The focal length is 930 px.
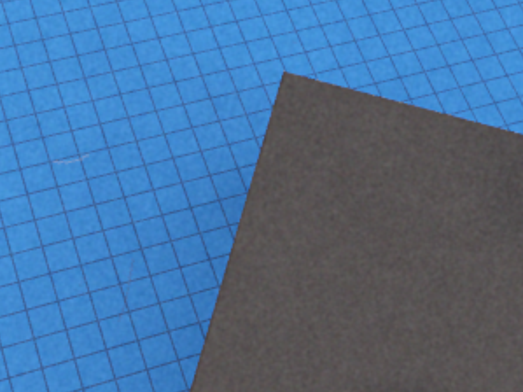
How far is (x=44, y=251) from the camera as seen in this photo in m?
0.32

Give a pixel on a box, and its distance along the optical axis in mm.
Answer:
(443, 347), 258 mm

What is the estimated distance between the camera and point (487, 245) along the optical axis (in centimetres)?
27.5

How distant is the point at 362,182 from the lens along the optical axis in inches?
11.10

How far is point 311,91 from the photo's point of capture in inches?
11.67

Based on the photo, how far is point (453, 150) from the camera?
291 millimetres
